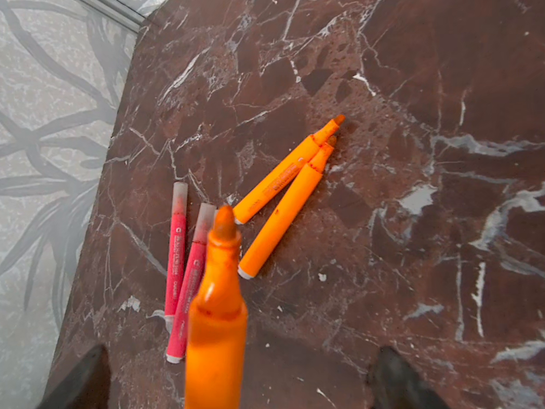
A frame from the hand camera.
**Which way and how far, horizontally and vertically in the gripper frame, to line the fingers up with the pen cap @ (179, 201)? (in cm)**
left: 5.7 cm and down: 13.3 cm

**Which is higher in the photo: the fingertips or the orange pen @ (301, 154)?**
the orange pen @ (301, 154)

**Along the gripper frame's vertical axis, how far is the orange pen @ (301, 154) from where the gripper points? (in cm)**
down: 3.7 cm

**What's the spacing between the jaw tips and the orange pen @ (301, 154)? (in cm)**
19.4 cm

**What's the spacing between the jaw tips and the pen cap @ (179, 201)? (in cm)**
30.6 cm

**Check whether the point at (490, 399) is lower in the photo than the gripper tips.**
yes

